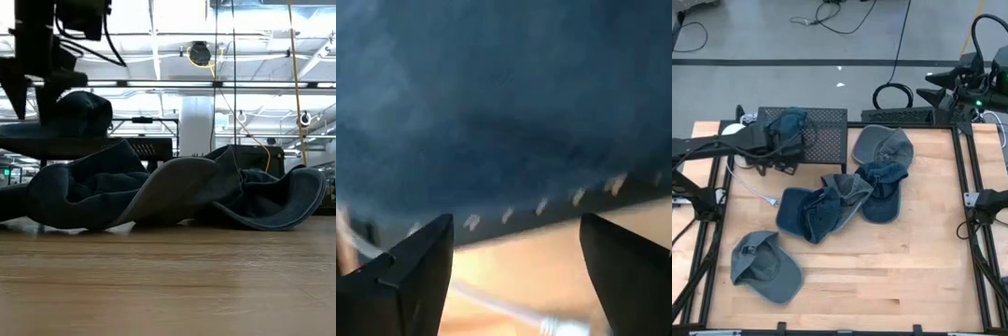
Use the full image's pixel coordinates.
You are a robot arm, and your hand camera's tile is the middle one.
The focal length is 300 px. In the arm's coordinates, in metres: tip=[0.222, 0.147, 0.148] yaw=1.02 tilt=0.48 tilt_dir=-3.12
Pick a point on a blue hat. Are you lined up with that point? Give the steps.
Blue hat: pixel (504, 111)
Spot straight below the gripper: (526, 216)
Error right in the image ≈ -0.007 m
Error up in the image ≈ 0.045 m
Image right, in the arm's axes = (cos(yaw), sin(yaw)) = (cos(1.02), sin(1.02)) = (0.523, 0.852)
Image up, in the arm's axes = (-sin(yaw), cos(yaw)) = (-0.852, 0.523)
Move = error right × image right + error up × image up = -0.007 × (0.523, 0.852) + 0.045 × (-0.852, 0.523) = (-0.042, 0.018) m
Goal = tip + move = (0.222, 0.147) + (-0.042, 0.018) = (0.180, 0.165) m
Length of the move = √((-0.042)² + 0.018²) = 0.046 m
Lined up (within 0.02 m)? 0.046 ≥ 0.02, so no
